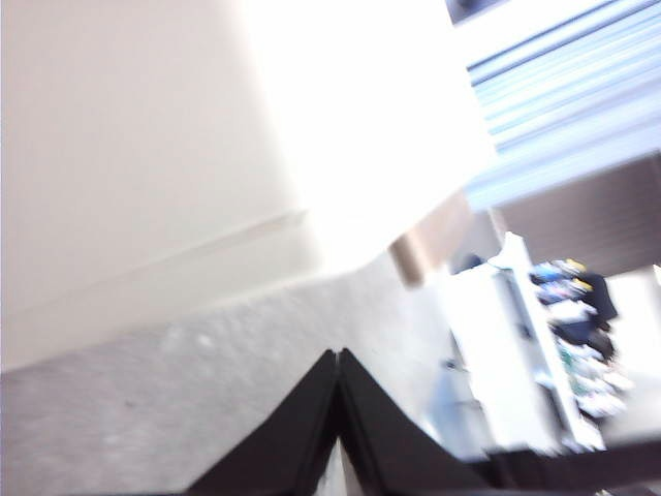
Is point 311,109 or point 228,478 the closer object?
point 228,478

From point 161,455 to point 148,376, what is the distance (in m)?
0.045

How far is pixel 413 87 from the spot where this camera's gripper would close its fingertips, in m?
0.091

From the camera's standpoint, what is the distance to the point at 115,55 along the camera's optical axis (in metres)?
0.093

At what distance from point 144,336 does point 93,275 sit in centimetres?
17.6

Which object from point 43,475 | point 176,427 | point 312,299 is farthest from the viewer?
point 312,299

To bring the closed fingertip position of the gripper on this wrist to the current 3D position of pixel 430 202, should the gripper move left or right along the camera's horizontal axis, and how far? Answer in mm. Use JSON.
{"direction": "right", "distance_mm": 27}

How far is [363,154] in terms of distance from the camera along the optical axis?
111 millimetres

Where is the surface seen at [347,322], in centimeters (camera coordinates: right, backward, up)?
(1.0, -52.1, -8.3)

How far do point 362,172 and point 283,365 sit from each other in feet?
1.036

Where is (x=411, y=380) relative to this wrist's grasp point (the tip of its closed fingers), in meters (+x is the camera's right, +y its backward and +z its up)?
(0.098, -0.514, -0.150)

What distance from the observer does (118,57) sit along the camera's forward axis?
0.093 m

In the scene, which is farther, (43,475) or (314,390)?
(43,475)

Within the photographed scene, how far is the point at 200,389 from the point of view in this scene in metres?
0.312

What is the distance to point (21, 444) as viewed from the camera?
8.32 inches

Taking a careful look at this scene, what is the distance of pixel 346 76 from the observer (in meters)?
0.112

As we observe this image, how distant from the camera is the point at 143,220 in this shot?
109 millimetres

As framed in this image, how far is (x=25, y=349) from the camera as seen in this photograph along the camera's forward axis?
6.36 inches

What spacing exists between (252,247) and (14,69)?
62mm

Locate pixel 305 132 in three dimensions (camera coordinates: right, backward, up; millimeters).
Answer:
(-7, -93, 23)

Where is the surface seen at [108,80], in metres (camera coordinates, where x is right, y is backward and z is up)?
(-0.047, -0.096, 0.034)

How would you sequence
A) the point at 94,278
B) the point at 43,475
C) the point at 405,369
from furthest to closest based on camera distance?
1. the point at 405,369
2. the point at 43,475
3. the point at 94,278

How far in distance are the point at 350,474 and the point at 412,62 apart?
0.128 meters

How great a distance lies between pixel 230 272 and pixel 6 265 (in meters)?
0.069

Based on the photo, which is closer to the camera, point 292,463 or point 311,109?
point 292,463

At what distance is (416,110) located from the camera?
150 millimetres

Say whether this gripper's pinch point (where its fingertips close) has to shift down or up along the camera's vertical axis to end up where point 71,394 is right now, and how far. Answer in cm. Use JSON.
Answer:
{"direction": "down", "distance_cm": 4.4}
